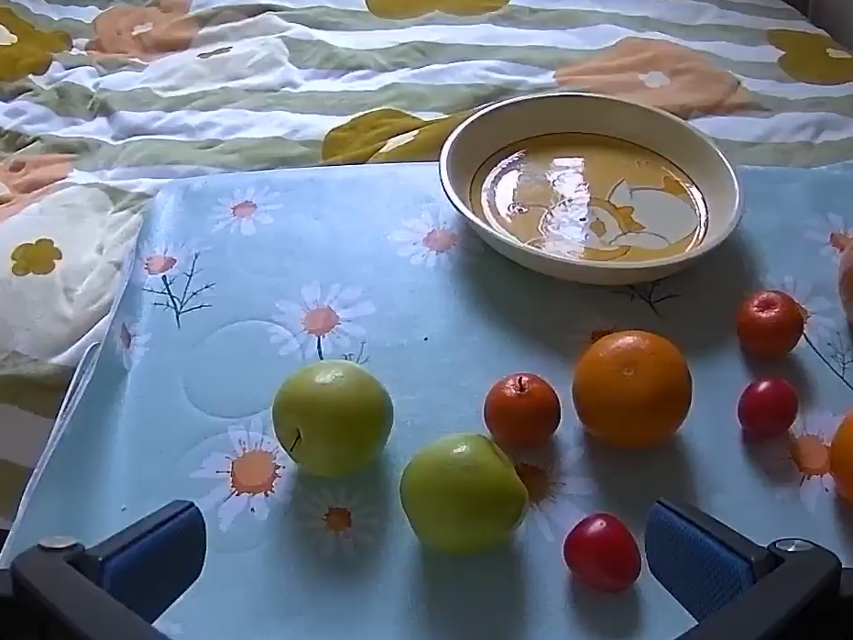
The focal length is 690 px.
Using screen coordinates where y increases downward, is the dy needed to move a cursor from the green apple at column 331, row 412 to the small red fruit at column 600, row 553 negative or positive? positive
If the green apple is to end up where the small red fruit at column 600, row 553 is now, must it go right or left in the camera view? right
If the image were flipped left-to-right, on which side of the small red fruit at column 600, row 553 would the green apple be, right or left? right
